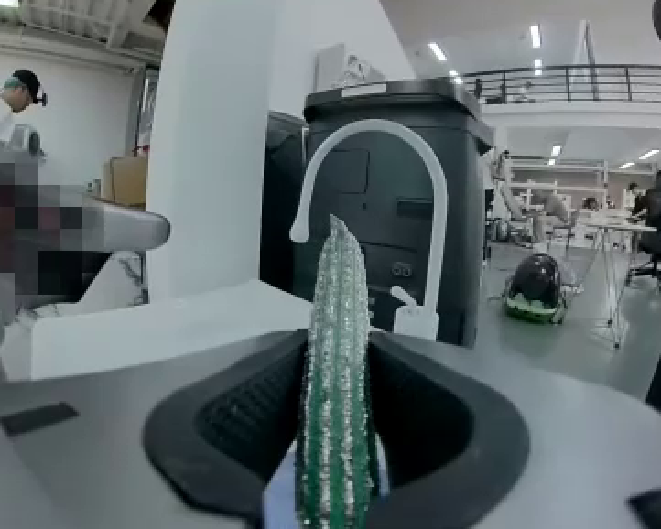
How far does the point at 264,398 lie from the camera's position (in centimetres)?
8.4

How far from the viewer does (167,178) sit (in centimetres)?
51.2

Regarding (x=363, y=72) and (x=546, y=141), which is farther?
(x=546, y=141)

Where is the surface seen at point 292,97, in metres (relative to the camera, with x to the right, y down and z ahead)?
(-0.288, -1.166, 1.710)

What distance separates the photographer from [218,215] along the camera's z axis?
2.008ft

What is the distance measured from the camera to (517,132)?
13.535ft

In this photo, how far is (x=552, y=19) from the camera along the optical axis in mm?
2681

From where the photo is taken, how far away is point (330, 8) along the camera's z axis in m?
1.73

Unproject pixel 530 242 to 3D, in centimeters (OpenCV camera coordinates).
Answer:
(315.5, -22.1, 379.5)

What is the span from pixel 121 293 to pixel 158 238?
778 mm

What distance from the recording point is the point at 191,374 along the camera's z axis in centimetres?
7.5

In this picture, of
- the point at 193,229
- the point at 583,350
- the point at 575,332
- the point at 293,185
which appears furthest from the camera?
the point at 575,332

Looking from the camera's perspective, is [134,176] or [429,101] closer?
[429,101]

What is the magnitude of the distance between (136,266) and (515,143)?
5823 mm

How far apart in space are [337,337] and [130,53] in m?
3.89

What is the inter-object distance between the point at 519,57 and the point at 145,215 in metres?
6.17

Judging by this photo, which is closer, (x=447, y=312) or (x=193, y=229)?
(x=193, y=229)

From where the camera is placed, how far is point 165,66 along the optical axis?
0.51 metres

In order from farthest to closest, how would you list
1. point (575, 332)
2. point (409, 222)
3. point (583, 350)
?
1. point (575, 332)
2. point (583, 350)
3. point (409, 222)

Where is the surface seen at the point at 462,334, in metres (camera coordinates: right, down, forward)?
(0.347, 0.197, 0.706)

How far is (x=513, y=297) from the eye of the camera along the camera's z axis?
1619mm

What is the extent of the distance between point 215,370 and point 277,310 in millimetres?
508

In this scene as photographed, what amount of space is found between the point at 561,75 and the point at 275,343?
610.7cm
